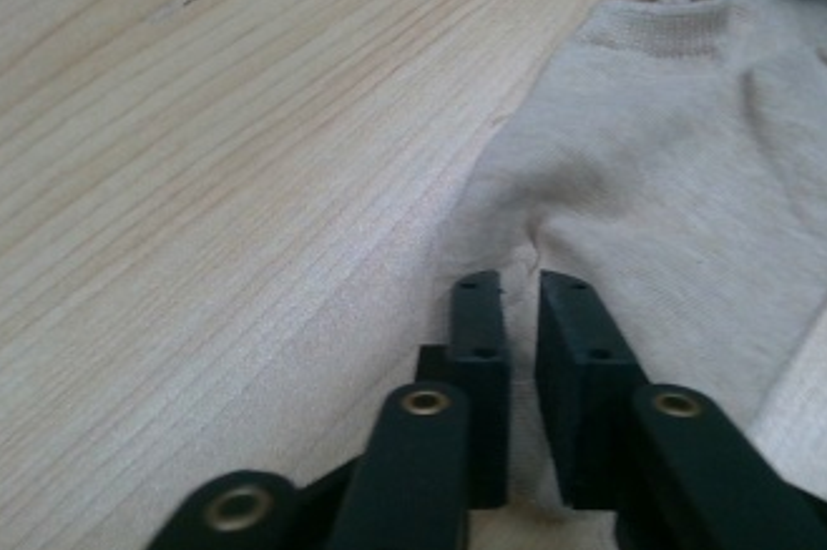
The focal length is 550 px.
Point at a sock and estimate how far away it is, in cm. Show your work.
Location: (690, 172)
Edges: (521, 108), (823, 302)
Size in the image = √((823 − 521)² + (302 − 108)²) = 359 px
Real size ≈ 8.3 cm
Depth = focal length × real size ÷ size in the image = 550 × 8.3 ÷ 359 = 12.7 cm
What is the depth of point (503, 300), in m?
0.103
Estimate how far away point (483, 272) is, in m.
0.102
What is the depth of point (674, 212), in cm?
12.6
